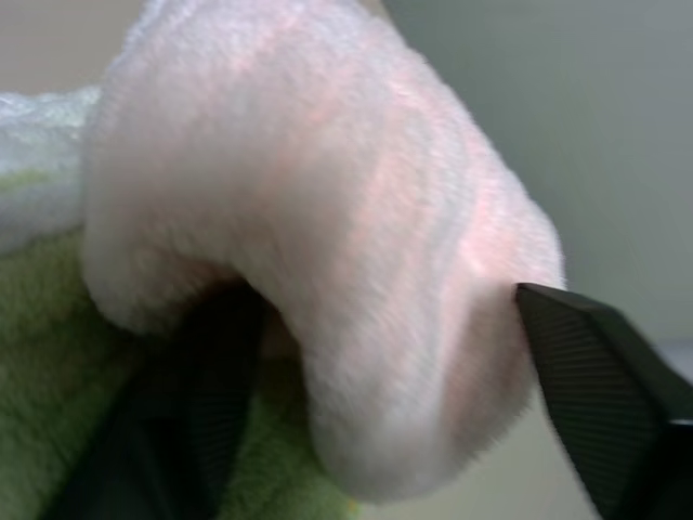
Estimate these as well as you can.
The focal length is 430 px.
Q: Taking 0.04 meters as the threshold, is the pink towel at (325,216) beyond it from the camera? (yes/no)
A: Yes.
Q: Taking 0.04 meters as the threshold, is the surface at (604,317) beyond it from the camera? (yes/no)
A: Yes.
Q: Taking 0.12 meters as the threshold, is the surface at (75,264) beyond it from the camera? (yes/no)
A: No.
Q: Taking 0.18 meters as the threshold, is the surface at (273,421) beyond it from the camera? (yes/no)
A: No.
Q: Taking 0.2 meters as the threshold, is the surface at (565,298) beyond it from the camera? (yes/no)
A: No.
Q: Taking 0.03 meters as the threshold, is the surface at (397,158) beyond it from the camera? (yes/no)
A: Yes.
